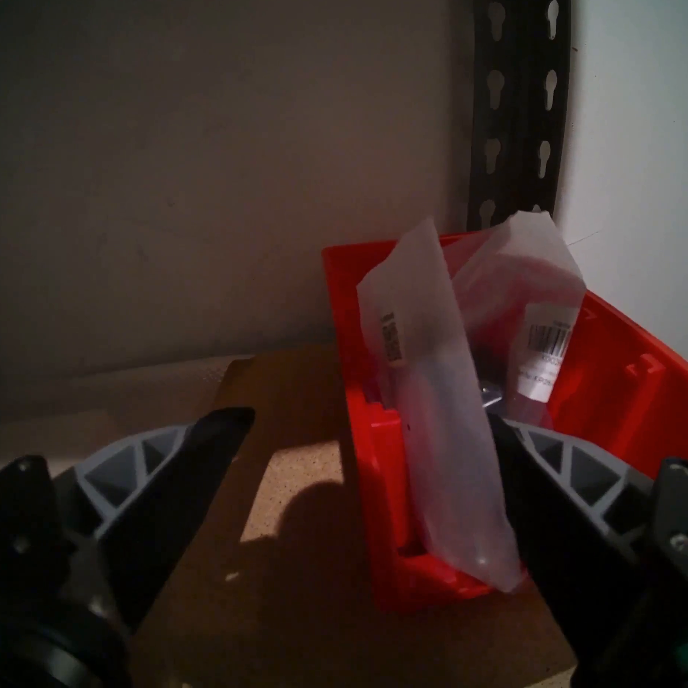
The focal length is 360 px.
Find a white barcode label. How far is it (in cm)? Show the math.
Location: (542, 342)
Edges: (525, 395), (553, 304)
Apparent size = sqrt((553 - 525)**2 + (395 - 304)**2) = 95 px
Real size ~ 3.2 cm
Distance from the camera = focal length * real size / apparent size = 360 * 3.2 / 95 = 12.1 cm
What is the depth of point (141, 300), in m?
0.231
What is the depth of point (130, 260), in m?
0.217
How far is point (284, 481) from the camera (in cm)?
15.8
